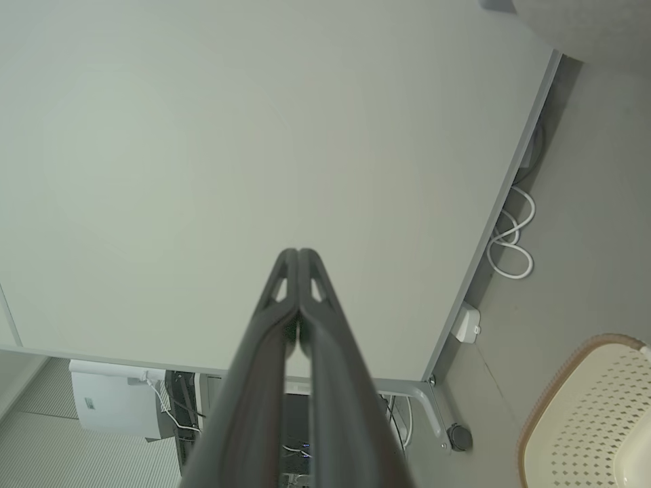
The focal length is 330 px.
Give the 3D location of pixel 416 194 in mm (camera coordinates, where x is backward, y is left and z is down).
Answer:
(-711, -188, -104)

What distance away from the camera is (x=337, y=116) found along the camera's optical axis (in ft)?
2.043

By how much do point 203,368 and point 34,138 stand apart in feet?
2.267

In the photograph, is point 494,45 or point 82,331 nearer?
point 494,45

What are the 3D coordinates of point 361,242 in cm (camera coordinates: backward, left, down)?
(-75.7, -7.9, -0.4)

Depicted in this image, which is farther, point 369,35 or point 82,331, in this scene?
point 82,331

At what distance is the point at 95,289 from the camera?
30.57 inches

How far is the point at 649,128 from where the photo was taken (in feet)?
1.633

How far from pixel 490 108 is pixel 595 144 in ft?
0.607

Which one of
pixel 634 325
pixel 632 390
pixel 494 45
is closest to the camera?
pixel 632 390

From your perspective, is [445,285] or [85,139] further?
[445,285]

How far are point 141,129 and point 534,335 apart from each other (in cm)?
87.9

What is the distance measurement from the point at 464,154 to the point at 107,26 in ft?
2.262

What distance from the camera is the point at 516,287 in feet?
2.494

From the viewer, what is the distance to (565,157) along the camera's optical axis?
0.656 meters

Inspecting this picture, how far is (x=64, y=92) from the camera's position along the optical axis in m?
0.560

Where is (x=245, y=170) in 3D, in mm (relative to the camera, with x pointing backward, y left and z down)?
(-659, 162, -149)

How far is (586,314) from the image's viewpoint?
0.580 m

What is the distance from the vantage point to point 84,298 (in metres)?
0.787

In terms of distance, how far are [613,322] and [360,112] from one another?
1.778 ft

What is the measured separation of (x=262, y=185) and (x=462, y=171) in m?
0.411

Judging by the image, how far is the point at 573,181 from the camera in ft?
2.077

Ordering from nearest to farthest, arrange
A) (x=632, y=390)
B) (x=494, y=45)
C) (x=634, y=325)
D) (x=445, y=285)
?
1. (x=632, y=390)
2. (x=634, y=325)
3. (x=494, y=45)
4. (x=445, y=285)
